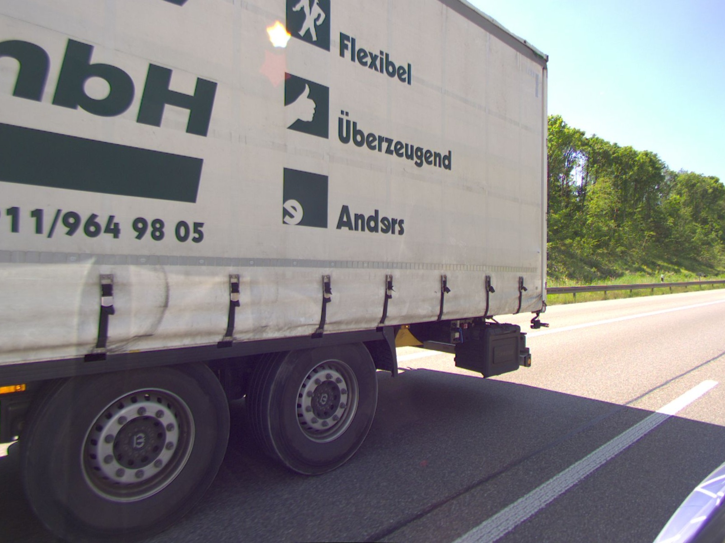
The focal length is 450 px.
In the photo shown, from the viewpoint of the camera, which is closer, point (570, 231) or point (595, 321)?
point (595, 321)

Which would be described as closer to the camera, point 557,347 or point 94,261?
point 94,261

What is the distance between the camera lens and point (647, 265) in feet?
255

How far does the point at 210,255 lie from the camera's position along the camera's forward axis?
286 centimetres

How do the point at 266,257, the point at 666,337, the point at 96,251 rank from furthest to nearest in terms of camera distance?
the point at 666,337 → the point at 266,257 → the point at 96,251

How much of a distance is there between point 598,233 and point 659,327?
250 feet

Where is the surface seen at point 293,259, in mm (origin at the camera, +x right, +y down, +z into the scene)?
(-451, -75, 2903)

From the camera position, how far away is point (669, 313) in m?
15.7

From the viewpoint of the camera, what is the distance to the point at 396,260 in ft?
11.5

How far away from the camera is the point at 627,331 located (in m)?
11.1

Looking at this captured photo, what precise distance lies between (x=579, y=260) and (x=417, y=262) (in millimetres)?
66365

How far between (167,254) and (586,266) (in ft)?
224

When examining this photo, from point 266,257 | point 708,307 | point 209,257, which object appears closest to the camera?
point 209,257

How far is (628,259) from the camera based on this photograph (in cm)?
7532

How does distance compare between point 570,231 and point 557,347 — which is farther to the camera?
point 570,231

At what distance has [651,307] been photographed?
712 inches

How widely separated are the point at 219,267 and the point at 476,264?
2.53 metres

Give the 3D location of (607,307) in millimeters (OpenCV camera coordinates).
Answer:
(9792, 1360, 18325)

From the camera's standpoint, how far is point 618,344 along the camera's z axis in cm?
917

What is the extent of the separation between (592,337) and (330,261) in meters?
8.89

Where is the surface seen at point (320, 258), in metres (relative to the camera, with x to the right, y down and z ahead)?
(-0.29, -0.09, 3.04)

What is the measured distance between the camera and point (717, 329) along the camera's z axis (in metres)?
11.4

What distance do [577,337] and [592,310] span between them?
7.63 meters
